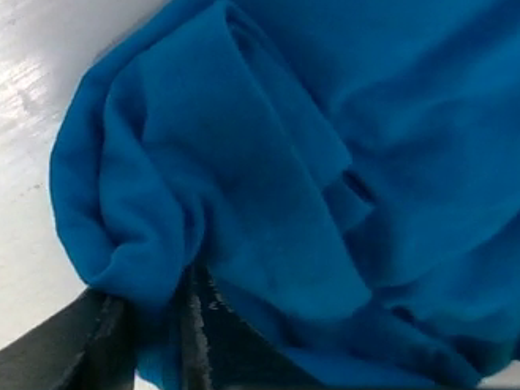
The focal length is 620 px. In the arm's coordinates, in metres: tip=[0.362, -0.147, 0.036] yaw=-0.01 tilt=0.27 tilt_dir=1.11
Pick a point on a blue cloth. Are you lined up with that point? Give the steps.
Blue cloth: at (406, 122)
Going straight down, the gripper lands at: (161, 266)
Gap right in the picture ~ 0.061 m
Gap up in the picture ~ 0.029 m
Picture right, in the arm's axes = (cos(yaw), sin(yaw)) = (cos(-0.01), sin(-0.01)) = (1.000, -0.010)
Picture up, in the arm's axes = (-sin(yaw), cos(yaw)) = (0.010, 1.000)
Move = gap right * picture right + gap up * picture up = 0.061 * (1.000, -0.010) + 0.029 * (0.010, 1.000) = (0.061, 0.028) m
New position = tip + move = (0.362, -0.147) + (0.061, 0.028) = (0.423, -0.119) m
Length of the move = sqrt(0.061**2 + 0.028**2) = 0.067 m
Lined up (within 0.02 m)? 0.067 >= 0.02, so no
